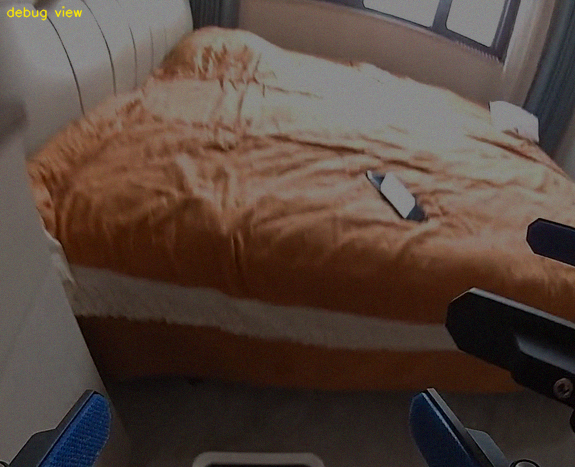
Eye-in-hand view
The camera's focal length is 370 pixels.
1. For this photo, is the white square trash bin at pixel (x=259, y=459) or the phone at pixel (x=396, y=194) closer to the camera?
Going with the white square trash bin.
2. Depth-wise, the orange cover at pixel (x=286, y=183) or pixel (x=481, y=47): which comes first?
The orange cover at pixel (x=286, y=183) sits closer.
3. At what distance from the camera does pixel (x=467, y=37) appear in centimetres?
Somewhere near 204.7 centimeters.
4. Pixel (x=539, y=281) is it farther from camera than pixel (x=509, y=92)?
no
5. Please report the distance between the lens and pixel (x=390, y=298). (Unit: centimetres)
Depth: 59.3 centimeters.
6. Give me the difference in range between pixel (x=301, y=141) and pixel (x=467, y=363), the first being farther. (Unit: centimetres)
About 14.3 centimeters further away.
